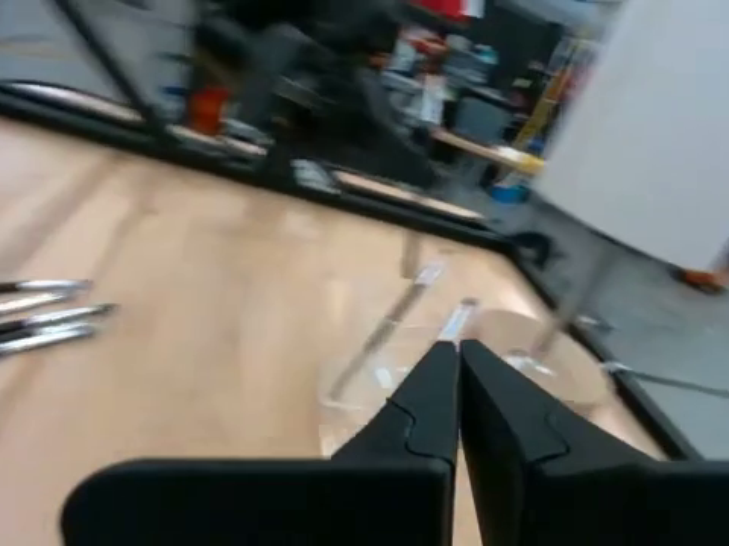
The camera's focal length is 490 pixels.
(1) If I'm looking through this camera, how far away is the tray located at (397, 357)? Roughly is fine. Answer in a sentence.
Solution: The tray located at (397, 357) is at a depth of 43 cm.
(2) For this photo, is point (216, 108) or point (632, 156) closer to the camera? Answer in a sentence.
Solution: Comparing point (216, 108) and point (632, 156), the smaller distance from the camera belongs to point (632, 156).
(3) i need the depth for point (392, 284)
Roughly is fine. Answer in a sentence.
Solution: The distance from the camera to point (392, 284) is 55 cm.
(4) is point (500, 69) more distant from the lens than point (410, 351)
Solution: Yes
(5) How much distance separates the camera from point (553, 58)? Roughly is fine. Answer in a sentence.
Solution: The camera depth at point (553, 58) is 387 cm.
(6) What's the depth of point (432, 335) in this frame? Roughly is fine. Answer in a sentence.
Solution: Point (432, 335) appears at a camera distance of 48 cm.
